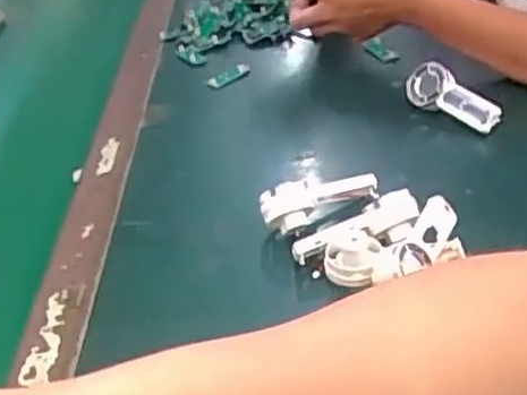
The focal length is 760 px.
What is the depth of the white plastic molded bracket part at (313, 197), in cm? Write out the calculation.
Edge pixels: (264, 223), (372, 173)
Real size ~ 8.9 cm
Size in pixels = sqrt((372 - 264)**2 + (223 - 173)**2) = 119 px
Depth = focal length * real size / size in pixels = 760 * 8.9 / 119 = 56.8 cm
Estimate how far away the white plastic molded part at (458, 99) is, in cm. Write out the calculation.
Edge pixels: (411, 73), (491, 132)
Real size ~ 8.9 cm
Size in pixels = sqrt((491 - 411)**2 + (132 - 73)**2) = 99 px
Depth = focal length * real size / size in pixels = 760 * 8.9 / 99 = 68.3 cm
